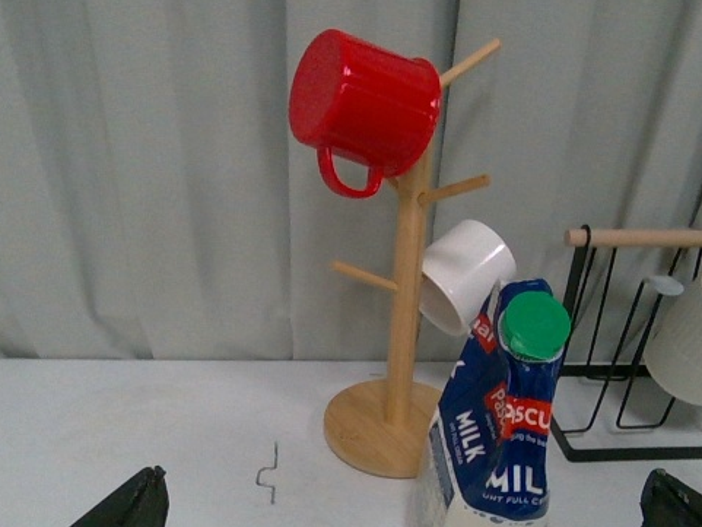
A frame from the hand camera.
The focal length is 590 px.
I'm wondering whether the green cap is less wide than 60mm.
yep
